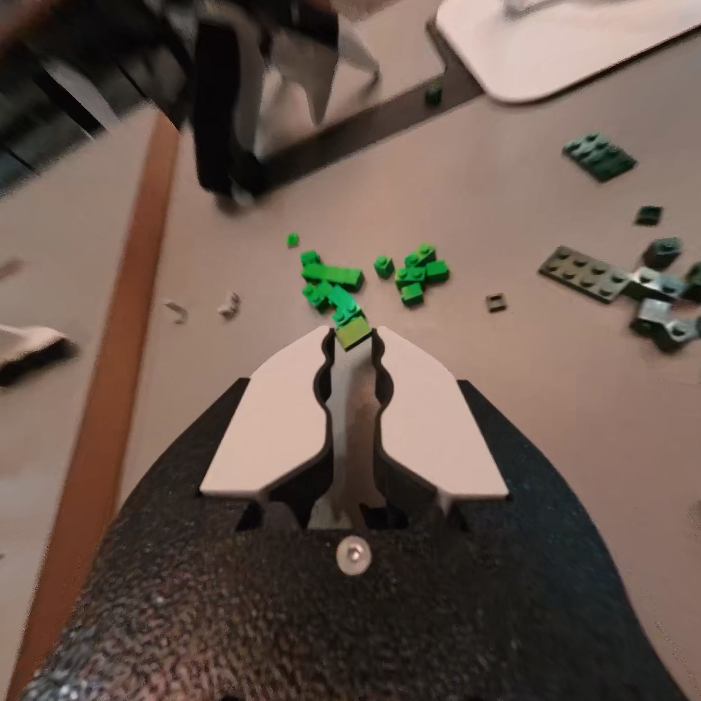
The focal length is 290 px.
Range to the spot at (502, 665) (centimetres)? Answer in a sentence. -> The camera is 3.9 cm from the spot at (502, 665).
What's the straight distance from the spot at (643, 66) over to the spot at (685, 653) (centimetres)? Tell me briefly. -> Just about 27.1 cm.
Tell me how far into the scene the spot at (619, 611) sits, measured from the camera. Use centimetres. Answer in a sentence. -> It's roughly 4.7 cm from the lens.
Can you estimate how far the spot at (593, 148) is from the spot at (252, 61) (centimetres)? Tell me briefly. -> About 23.0 cm.
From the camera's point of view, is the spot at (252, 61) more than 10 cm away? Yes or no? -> Yes.
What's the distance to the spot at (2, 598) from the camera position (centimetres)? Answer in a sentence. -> The depth is 14.4 cm.
